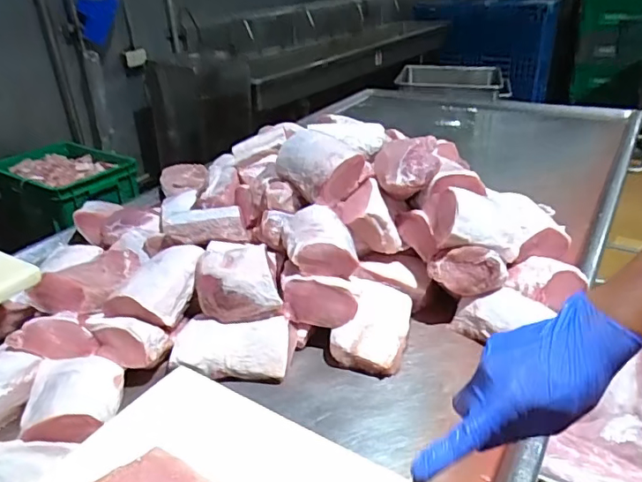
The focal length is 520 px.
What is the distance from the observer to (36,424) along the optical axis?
2.228 ft

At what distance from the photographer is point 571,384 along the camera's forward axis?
0.38 m

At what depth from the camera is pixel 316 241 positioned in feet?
2.77

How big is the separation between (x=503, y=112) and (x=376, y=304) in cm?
158.6

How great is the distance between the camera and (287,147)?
100.4 cm

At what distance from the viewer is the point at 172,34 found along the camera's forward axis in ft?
8.24

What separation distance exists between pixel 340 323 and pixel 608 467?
49.6cm

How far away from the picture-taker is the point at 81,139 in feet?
7.62

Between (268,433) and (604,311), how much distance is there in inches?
12.53

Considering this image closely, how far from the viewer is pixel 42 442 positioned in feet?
2.21

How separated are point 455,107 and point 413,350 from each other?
1494 mm

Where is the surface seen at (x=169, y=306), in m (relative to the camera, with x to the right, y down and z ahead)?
(-0.250, 0.109, 0.863)

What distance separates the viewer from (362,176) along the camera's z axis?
0.98 metres

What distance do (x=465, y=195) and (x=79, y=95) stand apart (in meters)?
1.97

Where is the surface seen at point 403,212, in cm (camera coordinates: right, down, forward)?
(15.6, -5.4, 98.9)

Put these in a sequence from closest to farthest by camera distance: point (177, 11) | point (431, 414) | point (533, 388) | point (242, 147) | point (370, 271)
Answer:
point (533, 388) → point (431, 414) → point (370, 271) → point (242, 147) → point (177, 11)

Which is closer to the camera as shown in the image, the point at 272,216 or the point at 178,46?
the point at 272,216

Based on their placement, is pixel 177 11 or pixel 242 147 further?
pixel 177 11

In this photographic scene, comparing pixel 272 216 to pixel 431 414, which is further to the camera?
pixel 272 216

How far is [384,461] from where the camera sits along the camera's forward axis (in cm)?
69.0

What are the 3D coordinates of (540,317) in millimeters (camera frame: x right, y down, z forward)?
(360, 125, 858)

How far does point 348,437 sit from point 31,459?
0.40 meters

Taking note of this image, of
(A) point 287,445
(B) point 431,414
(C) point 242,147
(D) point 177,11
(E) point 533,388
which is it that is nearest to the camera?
(E) point 533,388
